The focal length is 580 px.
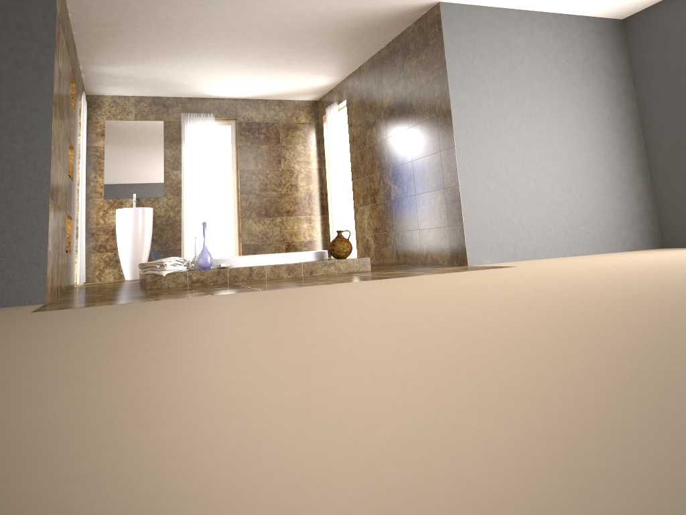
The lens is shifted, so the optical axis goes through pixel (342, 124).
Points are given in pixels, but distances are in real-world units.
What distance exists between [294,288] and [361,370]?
8.68ft

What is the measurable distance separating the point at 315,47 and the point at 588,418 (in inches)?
238

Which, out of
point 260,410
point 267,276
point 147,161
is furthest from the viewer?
point 147,161

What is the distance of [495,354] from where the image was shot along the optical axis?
1.26 metres

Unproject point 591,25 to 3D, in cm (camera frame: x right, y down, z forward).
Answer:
(269, -106, 626)

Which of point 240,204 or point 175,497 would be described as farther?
point 240,204

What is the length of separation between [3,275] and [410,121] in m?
3.90

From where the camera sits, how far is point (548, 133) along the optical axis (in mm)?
5747

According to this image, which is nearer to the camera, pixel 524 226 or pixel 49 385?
pixel 49 385

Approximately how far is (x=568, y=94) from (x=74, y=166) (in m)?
5.20

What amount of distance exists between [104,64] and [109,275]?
110 inches

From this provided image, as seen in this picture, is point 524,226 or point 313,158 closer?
point 524,226

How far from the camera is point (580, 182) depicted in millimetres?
5754

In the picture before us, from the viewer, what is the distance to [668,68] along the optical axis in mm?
5905

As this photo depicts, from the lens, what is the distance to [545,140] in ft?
18.8

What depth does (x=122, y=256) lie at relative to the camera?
7.35 meters

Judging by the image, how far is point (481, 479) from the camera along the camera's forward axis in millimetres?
618

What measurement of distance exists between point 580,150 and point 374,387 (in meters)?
5.34

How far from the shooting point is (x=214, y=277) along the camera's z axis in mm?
4938

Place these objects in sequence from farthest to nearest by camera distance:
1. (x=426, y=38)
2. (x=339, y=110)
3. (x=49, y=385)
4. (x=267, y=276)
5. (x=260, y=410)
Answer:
(x=339, y=110) → (x=426, y=38) → (x=267, y=276) → (x=49, y=385) → (x=260, y=410)

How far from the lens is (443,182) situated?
5.51m

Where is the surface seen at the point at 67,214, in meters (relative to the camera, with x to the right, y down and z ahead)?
(-2.64, 0.87, 5.53)

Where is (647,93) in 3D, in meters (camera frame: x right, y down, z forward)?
(3.23, -0.32, 6.14)
